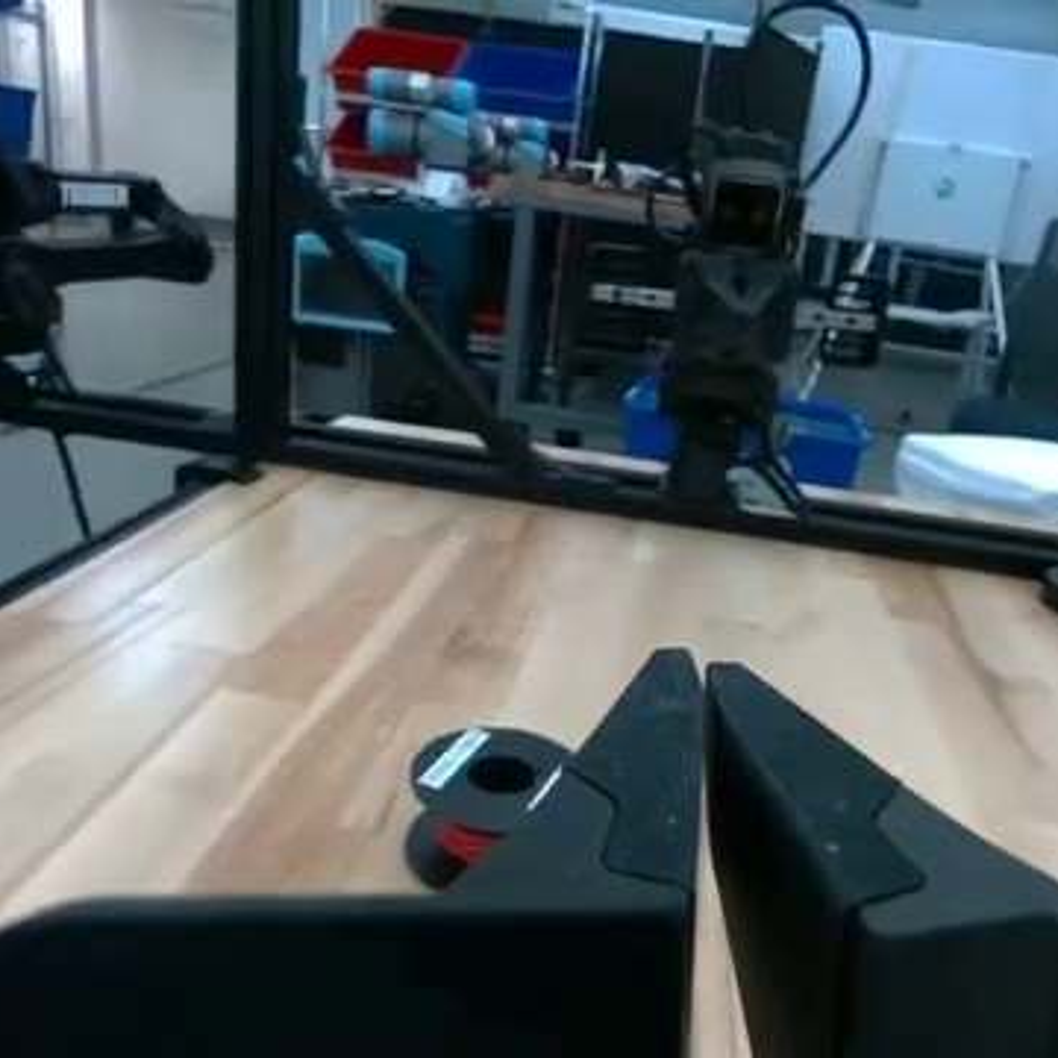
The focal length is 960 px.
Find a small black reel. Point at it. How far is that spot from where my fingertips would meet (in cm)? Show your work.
Where the fingertips would meet: pixel (705, 696), depth ≈ 10.9 cm
Small black reel: pixel (486, 768), depth ≈ 36.7 cm
Forward = object depth - fingertip depth = 36.7 - 10.9 = 25.8 cm
Right of the fingertips ≈ -5.9 cm
Down from the fingertips ≈ 7.2 cm
Total distance = √(forward² + right² + down²) = √(25.8² + (-5.9)² + 7.2²) = 27.4 cm
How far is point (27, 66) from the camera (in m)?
4.298
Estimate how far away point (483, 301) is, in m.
2.634
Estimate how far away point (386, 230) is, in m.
2.444
